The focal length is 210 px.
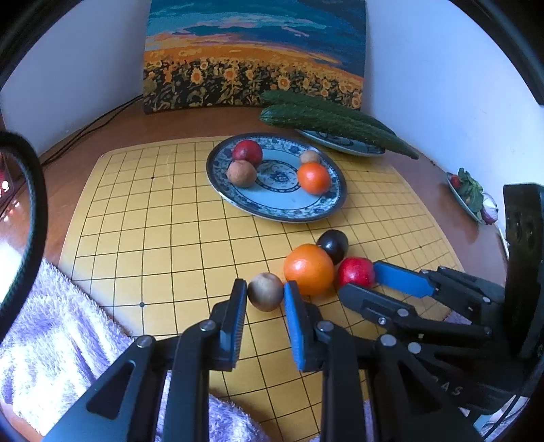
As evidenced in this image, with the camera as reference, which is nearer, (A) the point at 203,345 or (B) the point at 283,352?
(A) the point at 203,345

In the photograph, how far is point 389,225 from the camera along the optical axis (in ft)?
0.681

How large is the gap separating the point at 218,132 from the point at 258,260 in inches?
8.41

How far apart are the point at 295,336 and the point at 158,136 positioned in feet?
0.988

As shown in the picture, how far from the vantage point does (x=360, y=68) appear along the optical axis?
0.351 m

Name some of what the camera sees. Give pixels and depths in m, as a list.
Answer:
- small brown round fruit (265, 291): 0.116 m

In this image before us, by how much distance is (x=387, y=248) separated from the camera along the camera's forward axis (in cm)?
18.6

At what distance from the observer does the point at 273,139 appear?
250 millimetres

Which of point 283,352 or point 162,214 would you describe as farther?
point 162,214

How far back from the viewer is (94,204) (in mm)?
160

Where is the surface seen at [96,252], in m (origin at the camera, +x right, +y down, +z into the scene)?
(-0.140, 0.017, 0.132)

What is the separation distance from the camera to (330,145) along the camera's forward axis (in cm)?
25.0

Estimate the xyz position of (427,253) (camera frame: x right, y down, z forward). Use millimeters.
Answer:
(200, 26, 193)

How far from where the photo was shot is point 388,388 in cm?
4.2

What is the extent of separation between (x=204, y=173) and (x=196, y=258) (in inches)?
3.97

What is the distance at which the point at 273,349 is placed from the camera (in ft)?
0.386

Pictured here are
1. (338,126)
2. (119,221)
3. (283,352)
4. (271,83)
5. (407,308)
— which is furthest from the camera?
(271,83)

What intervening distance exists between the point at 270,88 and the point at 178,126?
0.665 feet
